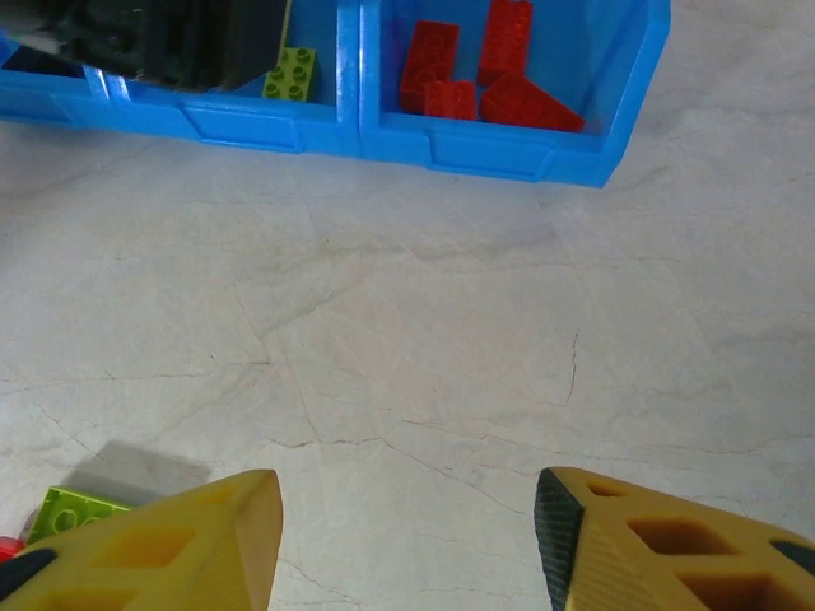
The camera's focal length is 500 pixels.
- the red lego @ 431,56 depth: 34.5 cm
- forward distance from the fingertips along the approach axis to the blue bin @ 595,50: 30.2 cm
- TCP lateral offset to the red lego @ 431,56: 1.7 cm right
- Wrist camera up/down from the tool axis toward the blue bin @ 595,50: Up
- the blue bin @ 595,50 left or right of hand: Right
